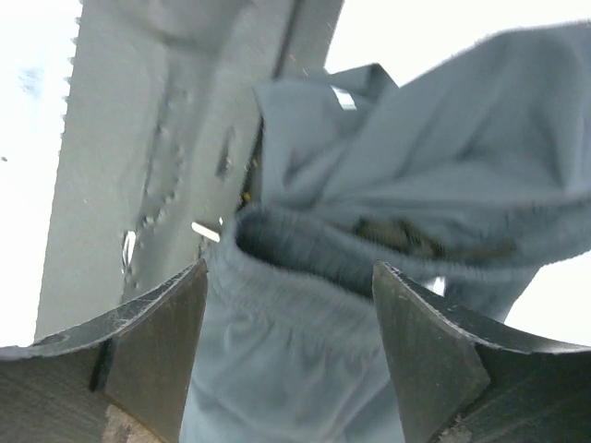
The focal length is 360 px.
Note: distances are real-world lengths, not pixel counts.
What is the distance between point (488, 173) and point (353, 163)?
0.07 metres

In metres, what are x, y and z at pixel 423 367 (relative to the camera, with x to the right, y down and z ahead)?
(0.033, 0.038, 0.093)

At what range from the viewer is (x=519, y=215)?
8.27 inches

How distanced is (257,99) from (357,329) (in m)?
0.15

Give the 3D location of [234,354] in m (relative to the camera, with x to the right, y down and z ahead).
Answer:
(-0.033, 0.074, 0.200)

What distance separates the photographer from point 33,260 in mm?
235

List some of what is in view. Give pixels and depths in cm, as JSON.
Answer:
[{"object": "shorts", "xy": [443, 138], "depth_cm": 19.3}]

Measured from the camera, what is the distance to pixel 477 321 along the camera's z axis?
86 mm

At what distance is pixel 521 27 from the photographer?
0.22 metres

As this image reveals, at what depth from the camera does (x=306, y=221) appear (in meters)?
0.20

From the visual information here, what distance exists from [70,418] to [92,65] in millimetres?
209

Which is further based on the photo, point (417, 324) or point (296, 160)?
point (296, 160)

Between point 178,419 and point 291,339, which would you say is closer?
point 178,419

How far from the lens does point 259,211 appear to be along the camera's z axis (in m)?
0.20

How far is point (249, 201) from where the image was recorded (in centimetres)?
24.0

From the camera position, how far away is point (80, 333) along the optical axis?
0.263 feet

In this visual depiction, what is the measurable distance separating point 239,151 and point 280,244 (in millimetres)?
67

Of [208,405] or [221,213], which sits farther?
[221,213]
